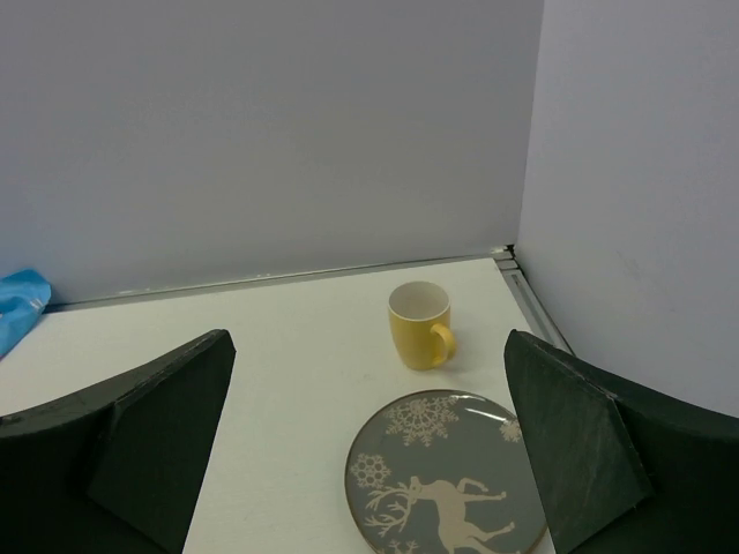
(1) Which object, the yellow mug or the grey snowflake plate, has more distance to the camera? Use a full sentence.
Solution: Comparing how far the yellow mug and the grey snowflake plate are from the camera, the farther is the yellow mug.
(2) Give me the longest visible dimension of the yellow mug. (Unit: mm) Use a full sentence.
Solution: The true length of the yellow mug, not its pixel size, is 115 mm.
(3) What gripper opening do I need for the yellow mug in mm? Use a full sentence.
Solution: A gripper closing on the yellow mug needs an opening of about 72 mm.
